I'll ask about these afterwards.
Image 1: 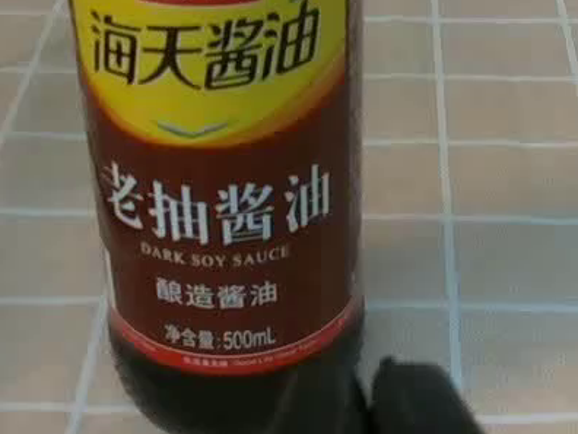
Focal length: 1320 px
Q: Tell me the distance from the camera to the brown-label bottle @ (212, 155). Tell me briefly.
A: Close to 280mm.
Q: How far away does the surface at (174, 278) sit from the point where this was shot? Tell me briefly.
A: It's roughly 304mm from the lens.
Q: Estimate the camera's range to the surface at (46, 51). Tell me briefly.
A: 497mm from the camera.
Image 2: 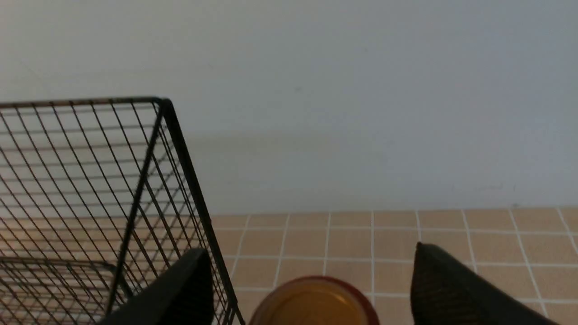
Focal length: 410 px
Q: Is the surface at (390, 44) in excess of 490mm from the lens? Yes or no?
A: no
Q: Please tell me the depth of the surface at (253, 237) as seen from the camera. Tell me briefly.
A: Close to 497mm.
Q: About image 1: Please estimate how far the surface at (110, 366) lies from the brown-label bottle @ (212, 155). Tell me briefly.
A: My estimate is 106mm.
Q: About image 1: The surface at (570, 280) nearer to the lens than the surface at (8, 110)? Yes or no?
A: yes
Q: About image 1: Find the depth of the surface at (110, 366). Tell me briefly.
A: Roughly 366mm.
